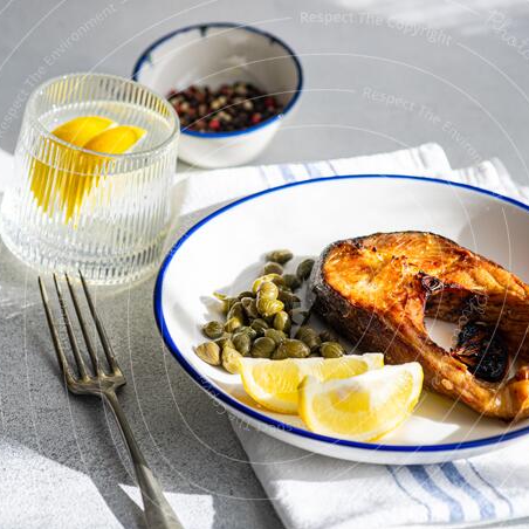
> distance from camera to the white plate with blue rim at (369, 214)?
Relative to the camera, the white plate with blue rim at (369, 214) sits at a depth of 0.767 m.
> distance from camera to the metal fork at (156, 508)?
Relative to the camera, the metal fork at (156, 508) sits at a depth of 0.621 m.
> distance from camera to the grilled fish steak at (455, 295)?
Relative to the camera, the grilled fish steak at (455, 295) sits at a depth of 0.692 m.
